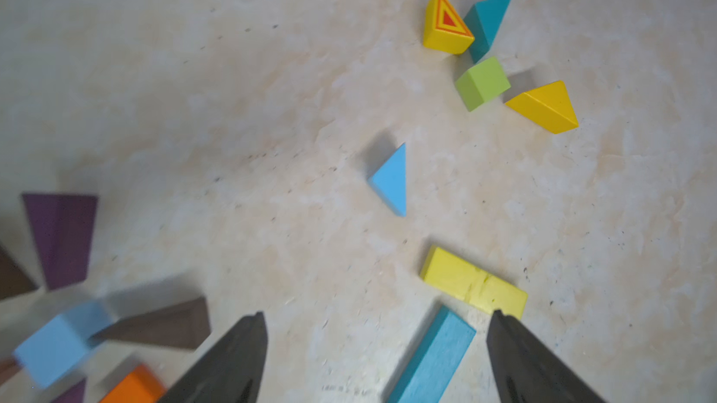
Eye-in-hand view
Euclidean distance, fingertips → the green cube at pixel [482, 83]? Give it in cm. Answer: approx. 20.4 cm
